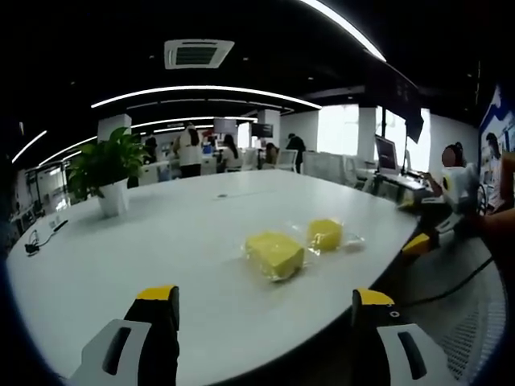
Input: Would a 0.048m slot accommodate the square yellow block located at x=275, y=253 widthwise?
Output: no
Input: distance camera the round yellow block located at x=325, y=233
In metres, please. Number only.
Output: 0.332
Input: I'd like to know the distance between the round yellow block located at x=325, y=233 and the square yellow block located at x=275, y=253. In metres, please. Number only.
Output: 0.128
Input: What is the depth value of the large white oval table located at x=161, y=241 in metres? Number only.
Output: 0.346
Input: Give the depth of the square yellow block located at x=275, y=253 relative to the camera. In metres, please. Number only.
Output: 0.264
